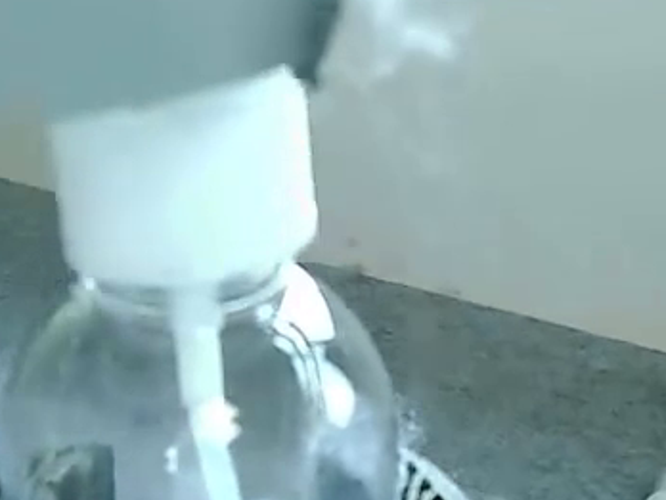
**Is it more than 700 mm from the camera to pixel column 569, row 156?
1. No 2. Yes**
1

**what is distance of pixel column 655, row 380 to the camera
1. 469 mm 2. 219 mm**
1

**closer one? pixel column 41, row 458 / pixel column 387, row 261
1. pixel column 387, row 261 2. pixel column 41, row 458**
2

